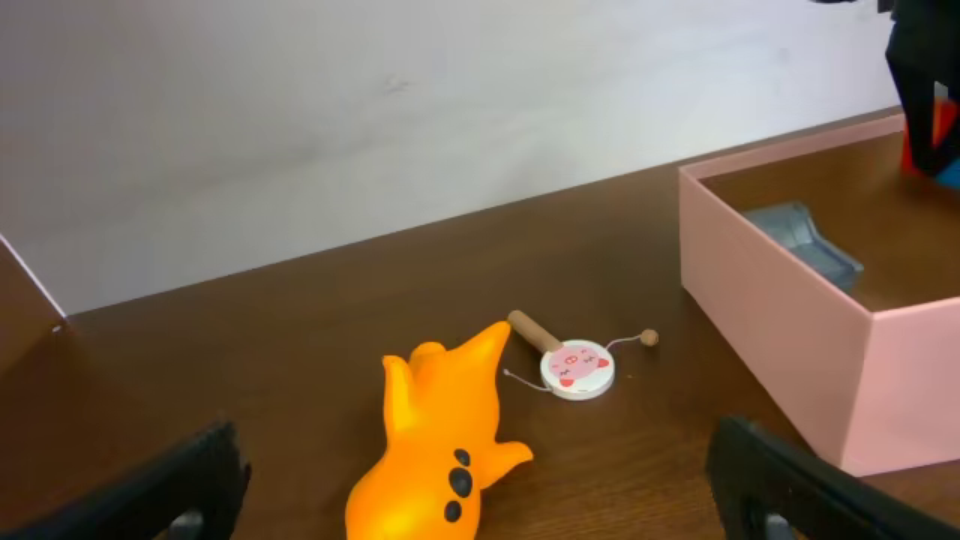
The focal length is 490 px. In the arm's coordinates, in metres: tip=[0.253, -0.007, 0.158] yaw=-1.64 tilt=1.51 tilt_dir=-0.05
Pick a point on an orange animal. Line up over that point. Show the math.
Orange animal: at (414, 497)
Spot straight below the gripper: below the picture
Gap right in the picture ≈ -0.054 m
Gap up in the picture ≈ 0.068 m
Picture right, in the arm's axes = (cos(yaw), sin(yaw)) = (cos(-1.64), sin(-1.64)) = (-0.069, -0.998)
Picture up, in the arm's axes = (-sin(yaw), cos(yaw)) = (0.998, -0.069)
Move = gap right × picture right + gap up × picture up = -0.054 × (-0.069, -0.998) + 0.068 × (0.998, -0.069) = (0.072, 0.049) m
Goal = tip + move = (0.253, -0.007) + (0.072, 0.049) = (0.325, 0.042) m
Length of the move = √(0.072² + 0.049²) = 0.087 m
Lined up to begin with (within 0.02 m)? 0.087 ≥ 0.02, so no
